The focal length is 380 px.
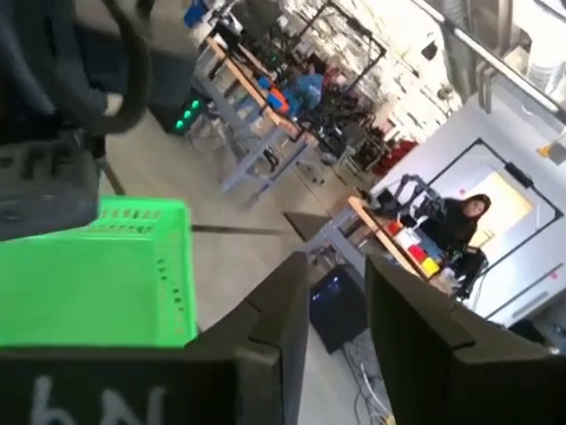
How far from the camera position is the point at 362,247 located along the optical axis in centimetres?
306.4

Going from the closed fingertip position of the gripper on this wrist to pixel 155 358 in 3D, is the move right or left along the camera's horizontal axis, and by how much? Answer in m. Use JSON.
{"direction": "left", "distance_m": 0.026}

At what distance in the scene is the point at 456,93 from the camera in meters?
4.365

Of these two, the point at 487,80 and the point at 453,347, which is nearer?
the point at 453,347

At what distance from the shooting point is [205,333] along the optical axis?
64 millimetres

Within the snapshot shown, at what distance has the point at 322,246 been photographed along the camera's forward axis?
3207 mm

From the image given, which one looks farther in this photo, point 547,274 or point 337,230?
point 547,274

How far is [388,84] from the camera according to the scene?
15.349 ft

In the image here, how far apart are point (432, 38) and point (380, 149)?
4.669 ft

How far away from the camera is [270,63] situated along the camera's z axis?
3713 mm

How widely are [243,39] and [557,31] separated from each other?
254.7 centimetres

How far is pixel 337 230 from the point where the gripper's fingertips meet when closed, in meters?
2.875

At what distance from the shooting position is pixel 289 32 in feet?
13.587

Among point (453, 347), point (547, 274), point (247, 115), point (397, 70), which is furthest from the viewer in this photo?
point (397, 70)

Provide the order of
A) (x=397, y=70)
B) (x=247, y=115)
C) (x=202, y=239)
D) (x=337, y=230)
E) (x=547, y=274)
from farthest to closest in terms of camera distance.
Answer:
1. (x=397, y=70)
2. (x=547, y=274)
3. (x=247, y=115)
4. (x=337, y=230)
5. (x=202, y=239)

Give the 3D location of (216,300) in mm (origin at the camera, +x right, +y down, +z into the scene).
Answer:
(-385, 509, 2221)

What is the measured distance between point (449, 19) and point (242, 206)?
242.8cm

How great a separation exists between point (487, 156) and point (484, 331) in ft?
12.404

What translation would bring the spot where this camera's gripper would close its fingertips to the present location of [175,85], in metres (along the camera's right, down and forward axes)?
(-0.075, -0.089, 0.104)

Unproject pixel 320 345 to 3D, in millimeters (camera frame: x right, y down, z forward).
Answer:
(263, 929, 2652)

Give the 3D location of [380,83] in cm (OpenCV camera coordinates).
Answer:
(123.2, -163.3, 472.1)

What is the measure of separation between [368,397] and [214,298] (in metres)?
1.309

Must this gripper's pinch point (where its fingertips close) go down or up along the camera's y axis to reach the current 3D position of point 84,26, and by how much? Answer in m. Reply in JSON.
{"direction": "up", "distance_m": 0.108}

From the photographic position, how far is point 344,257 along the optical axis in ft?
9.568

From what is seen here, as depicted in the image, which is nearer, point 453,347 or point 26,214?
point 453,347

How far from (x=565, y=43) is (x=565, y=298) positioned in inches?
107.66

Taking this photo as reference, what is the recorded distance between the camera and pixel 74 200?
156mm
